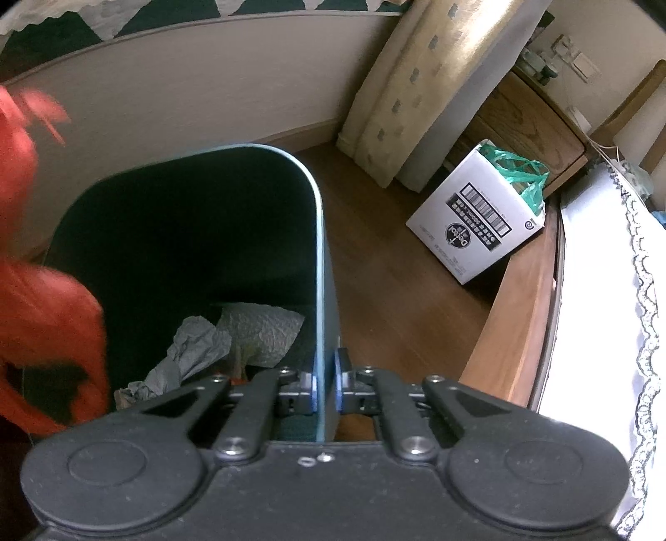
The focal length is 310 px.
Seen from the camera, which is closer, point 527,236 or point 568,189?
point 527,236

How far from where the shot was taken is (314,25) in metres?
0.361

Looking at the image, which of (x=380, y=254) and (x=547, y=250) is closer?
(x=547, y=250)

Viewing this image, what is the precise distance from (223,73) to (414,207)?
57.3 cm

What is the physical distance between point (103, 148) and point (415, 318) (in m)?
0.607

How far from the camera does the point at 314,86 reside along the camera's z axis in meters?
0.524

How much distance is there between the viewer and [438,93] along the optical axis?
0.496m

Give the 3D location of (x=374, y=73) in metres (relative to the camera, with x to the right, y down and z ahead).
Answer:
(0.092, -0.440, 0.536)

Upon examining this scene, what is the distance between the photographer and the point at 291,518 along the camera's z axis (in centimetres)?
3.6

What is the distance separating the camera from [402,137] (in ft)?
1.998

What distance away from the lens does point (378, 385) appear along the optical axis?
8.7 cm

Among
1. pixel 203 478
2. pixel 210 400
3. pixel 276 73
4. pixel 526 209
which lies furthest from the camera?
pixel 526 209

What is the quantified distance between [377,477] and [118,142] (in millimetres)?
446

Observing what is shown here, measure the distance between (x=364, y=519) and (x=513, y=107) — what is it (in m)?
0.781

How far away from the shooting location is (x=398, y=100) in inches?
21.69

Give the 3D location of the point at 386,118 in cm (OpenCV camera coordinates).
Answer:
(12.2, -35.6, 59.9)

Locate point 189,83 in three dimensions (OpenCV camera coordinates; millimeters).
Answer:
(-190, -266, 318)

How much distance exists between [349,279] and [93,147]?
0.482 m

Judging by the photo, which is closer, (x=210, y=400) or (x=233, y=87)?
(x=210, y=400)

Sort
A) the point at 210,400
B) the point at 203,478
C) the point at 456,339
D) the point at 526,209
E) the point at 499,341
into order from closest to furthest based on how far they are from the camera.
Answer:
the point at 203,478, the point at 210,400, the point at 499,341, the point at 526,209, the point at 456,339

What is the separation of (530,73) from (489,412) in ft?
3.072

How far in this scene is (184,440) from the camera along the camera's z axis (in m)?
0.052

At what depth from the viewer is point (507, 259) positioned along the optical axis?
651 millimetres
